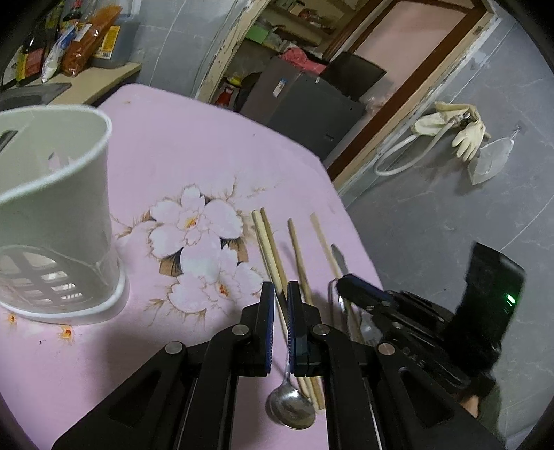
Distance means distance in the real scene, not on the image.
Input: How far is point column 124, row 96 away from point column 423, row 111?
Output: 100.7 cm
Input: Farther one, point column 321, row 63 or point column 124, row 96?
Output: point column 321, row 63
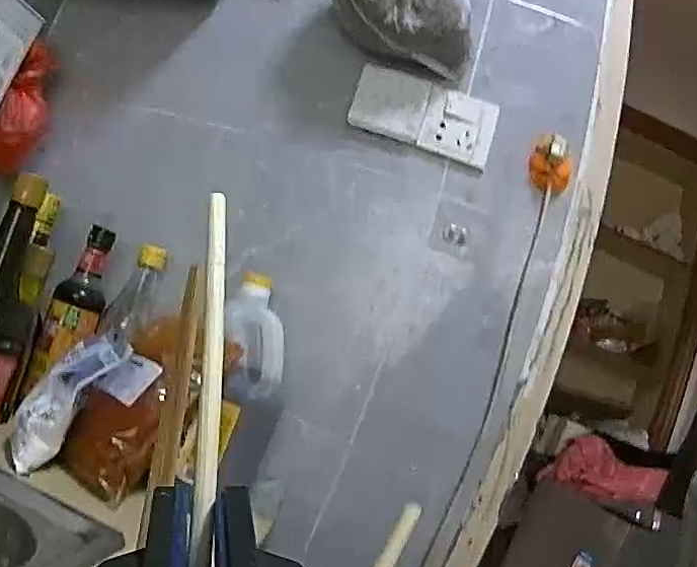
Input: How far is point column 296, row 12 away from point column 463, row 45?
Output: 22.1 cm
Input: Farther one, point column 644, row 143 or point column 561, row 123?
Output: point column 644, row 143
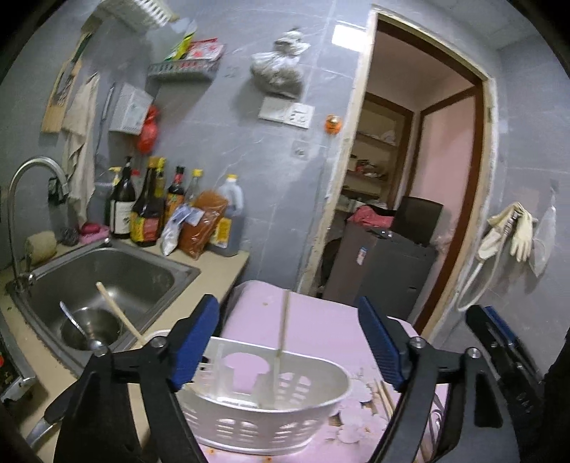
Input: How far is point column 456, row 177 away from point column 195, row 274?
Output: 152.1 cm
